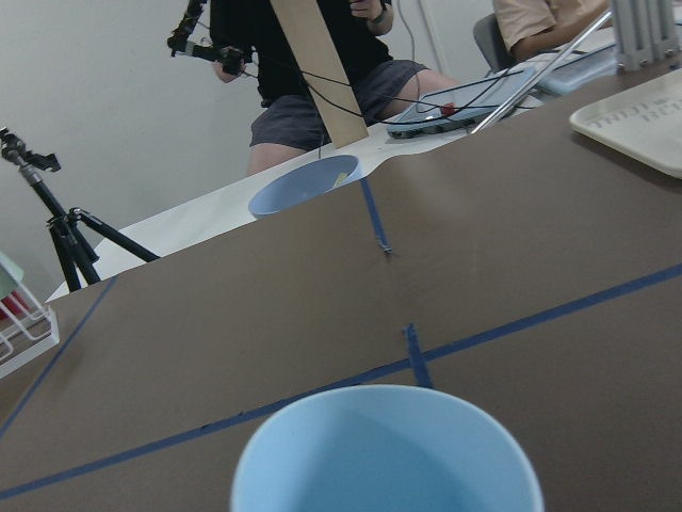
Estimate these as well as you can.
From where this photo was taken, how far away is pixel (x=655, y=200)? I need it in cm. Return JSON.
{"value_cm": 39.1}
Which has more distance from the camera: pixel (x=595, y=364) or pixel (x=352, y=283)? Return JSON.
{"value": "pixel (x=352, y=283)"}
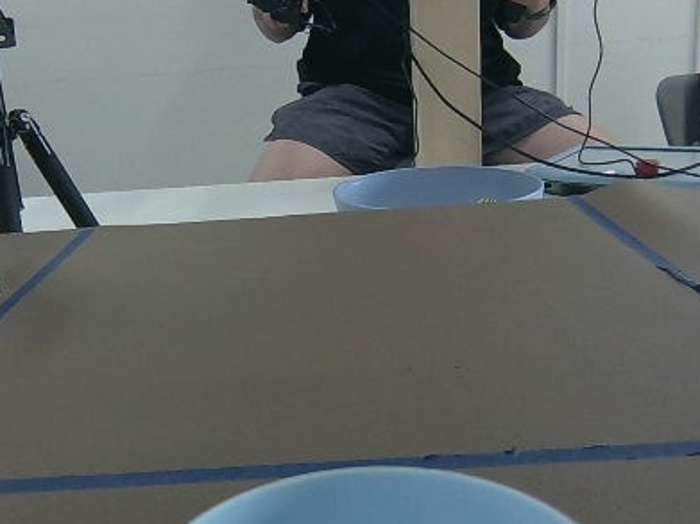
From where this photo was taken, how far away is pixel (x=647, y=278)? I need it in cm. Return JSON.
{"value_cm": 49.2}
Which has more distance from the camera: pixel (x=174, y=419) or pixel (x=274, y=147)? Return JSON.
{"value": "pixel (x=274, y=147)"}
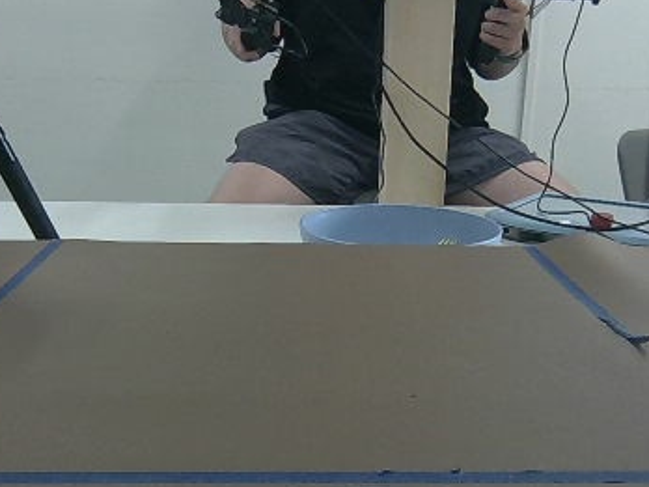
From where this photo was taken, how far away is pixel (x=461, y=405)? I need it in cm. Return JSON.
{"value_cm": 42.7}
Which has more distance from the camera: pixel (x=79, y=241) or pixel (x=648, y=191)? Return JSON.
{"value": "pixel (x=648, y=191)"}
